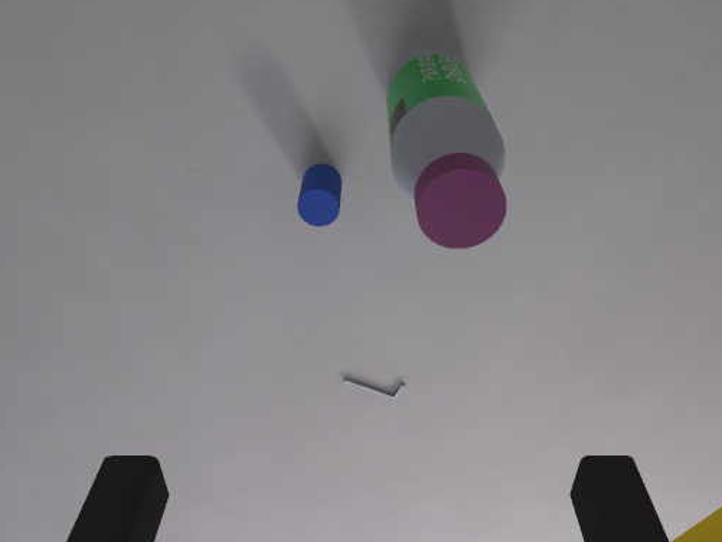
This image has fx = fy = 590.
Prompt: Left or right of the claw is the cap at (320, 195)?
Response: Left!

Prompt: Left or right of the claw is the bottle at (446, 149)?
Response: Right!

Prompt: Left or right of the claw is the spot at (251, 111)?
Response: Left!

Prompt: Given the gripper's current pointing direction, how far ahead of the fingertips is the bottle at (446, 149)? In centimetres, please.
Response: 12.1 centimetres more.

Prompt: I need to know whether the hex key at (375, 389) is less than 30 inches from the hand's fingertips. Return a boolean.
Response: true

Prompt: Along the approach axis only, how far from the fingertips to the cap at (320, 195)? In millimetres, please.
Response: Around 199 millimetres forward.

